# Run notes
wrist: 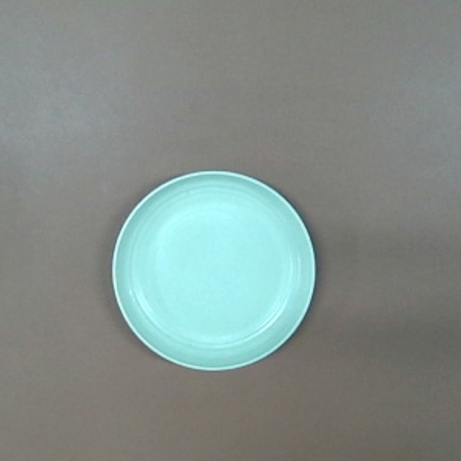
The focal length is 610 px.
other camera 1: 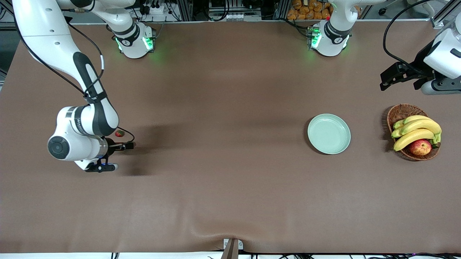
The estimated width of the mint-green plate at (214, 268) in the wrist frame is 20.0 centimeters.
